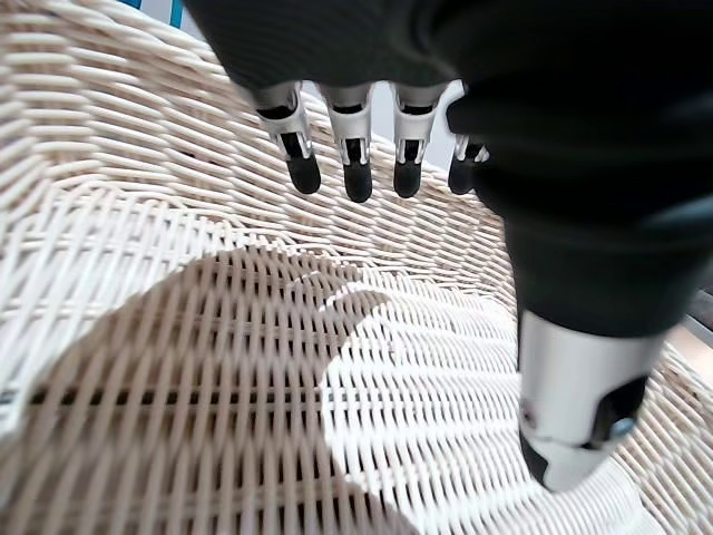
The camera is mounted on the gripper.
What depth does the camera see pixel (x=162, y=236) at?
5.6 inches.
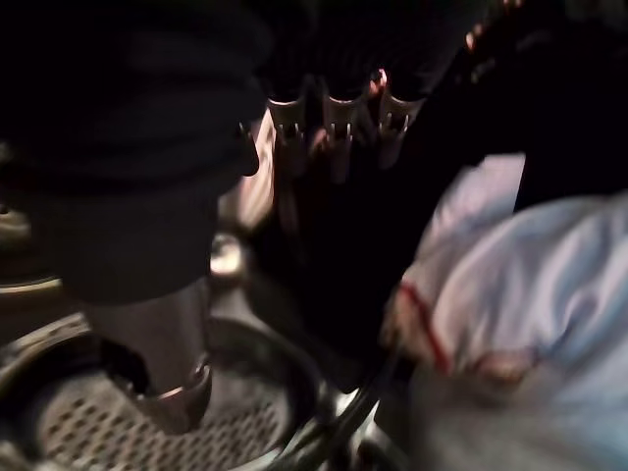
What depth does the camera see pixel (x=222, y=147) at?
2.2 inches.
